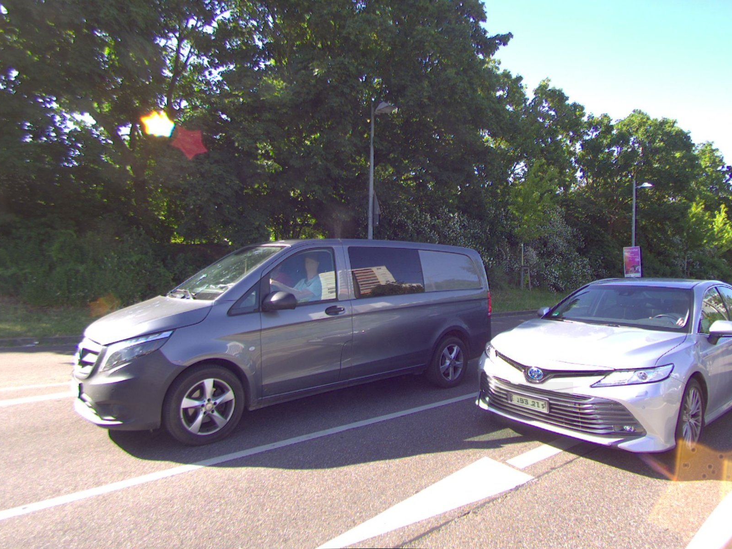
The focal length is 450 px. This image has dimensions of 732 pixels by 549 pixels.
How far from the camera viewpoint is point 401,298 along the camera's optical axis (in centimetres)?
538

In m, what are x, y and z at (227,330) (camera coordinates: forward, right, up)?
(4.14, -1.25, -0.49)

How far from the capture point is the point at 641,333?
13.4 feet

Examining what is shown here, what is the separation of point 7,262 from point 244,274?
11.1m

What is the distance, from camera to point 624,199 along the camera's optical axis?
29.8 m

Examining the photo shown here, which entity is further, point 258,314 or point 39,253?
point 39,253

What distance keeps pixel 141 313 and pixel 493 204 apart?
76.8 ft

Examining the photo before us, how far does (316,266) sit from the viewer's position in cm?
517

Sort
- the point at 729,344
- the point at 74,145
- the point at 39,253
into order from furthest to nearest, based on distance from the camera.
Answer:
1. the point at 39,253
2. the point at 74,145
3. the point at 729,344

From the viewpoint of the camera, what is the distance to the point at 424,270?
221 inches

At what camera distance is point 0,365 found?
23.3 feet

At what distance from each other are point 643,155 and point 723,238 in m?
20.9

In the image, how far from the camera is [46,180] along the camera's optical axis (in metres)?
14.5

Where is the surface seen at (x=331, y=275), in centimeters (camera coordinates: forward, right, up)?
(525, -39, -1)

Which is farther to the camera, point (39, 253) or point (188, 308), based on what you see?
point (39, 253)

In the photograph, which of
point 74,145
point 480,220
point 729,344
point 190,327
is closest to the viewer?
point 190,327

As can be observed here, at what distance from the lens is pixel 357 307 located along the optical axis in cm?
496

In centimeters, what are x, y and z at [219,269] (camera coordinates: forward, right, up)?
(563, -179, 6)

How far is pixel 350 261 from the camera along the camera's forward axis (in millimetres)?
5067

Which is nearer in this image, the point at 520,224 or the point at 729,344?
the point at 729,344

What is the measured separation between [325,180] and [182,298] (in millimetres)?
10256

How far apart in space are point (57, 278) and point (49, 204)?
4760 millimetres

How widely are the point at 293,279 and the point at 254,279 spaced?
1456 mm
